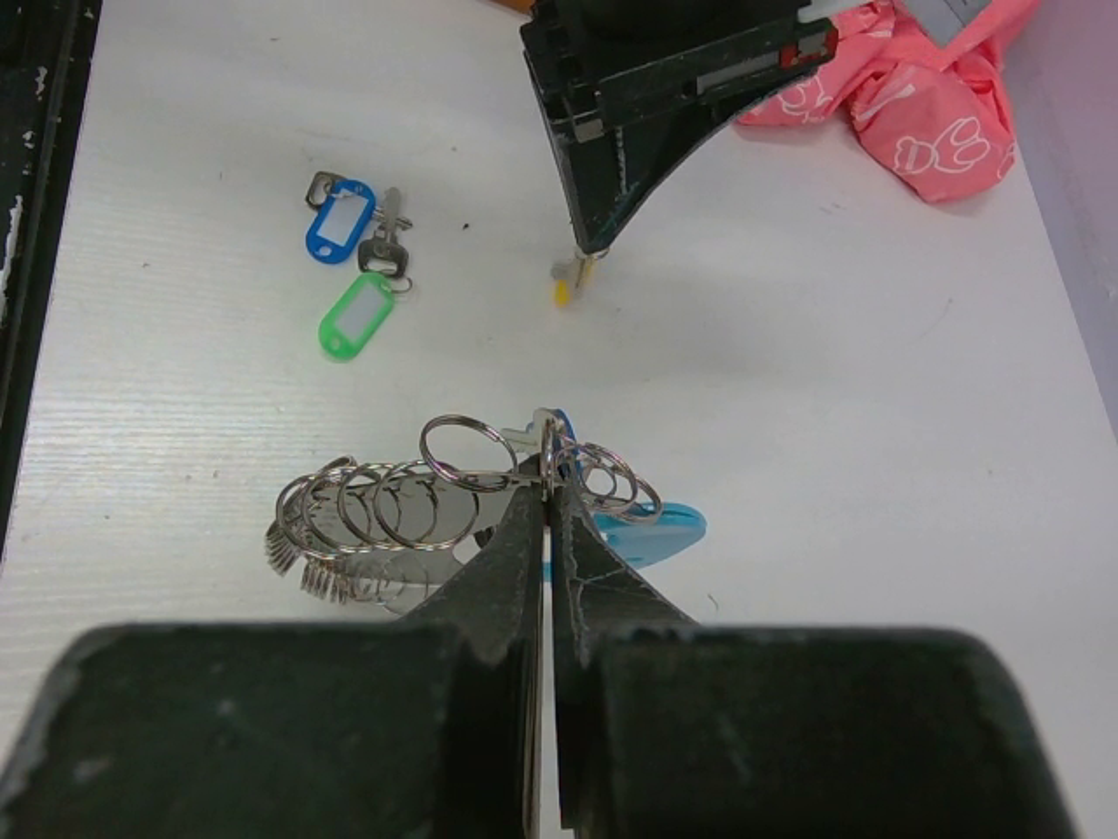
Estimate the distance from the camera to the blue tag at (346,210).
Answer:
338 millimetres
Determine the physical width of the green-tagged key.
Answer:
21 millimetres
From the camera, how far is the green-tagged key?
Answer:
325 millimetres
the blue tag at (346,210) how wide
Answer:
22 millimetres
